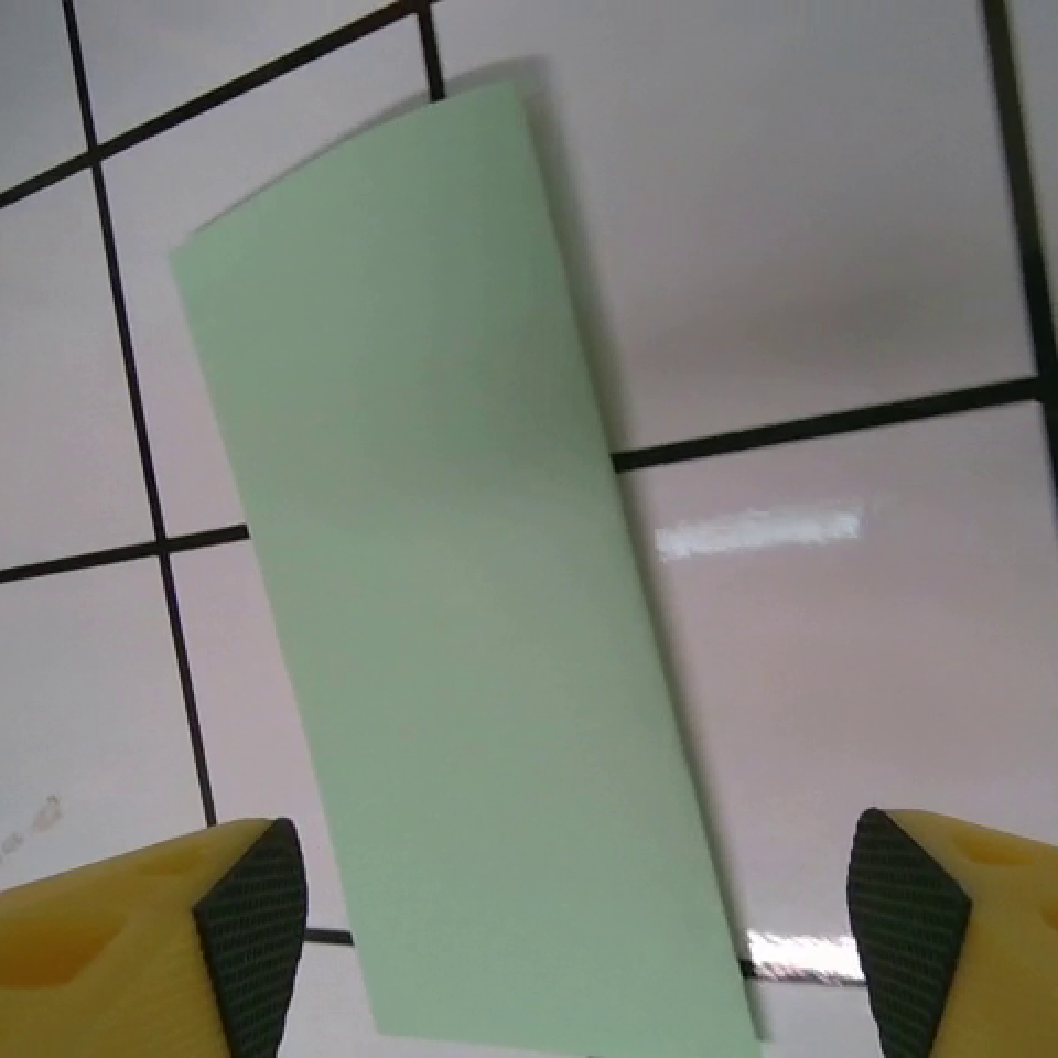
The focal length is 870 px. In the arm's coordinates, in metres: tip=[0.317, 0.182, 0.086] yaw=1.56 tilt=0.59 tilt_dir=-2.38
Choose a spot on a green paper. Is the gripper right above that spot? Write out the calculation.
Green paper: pixel (378, 307)
Spot straight below the gripper: (746, 699)
Error right in the image: about -0.078 m
Error up in the image: about 0.080 m
Image right, in the arm's axes = (cos(yaw), sin(yaw)) = (cos(1.56), sin(1.56)) = (0.011, 1.000)
Image up, in the arm's axes = (-sin(yaw), cos(yaw)) = (-1.000, 0.011)
Move = error right * image right + error up * image up = -0.078 * (0.011, 1.000) + 0.080 * (-1.000, 0.011) = (-0.081, -0.077) m
Goal = tip + move = (0.317, 0.182) + (-0.081, -0.077) = (0.236, 0.105) m
Distance to move = sqrt((-0.081)^2 + (-0.077)^2) = 0.112 m
Lined up (within 0.02 m)? 0.112 >= 0.02, so no
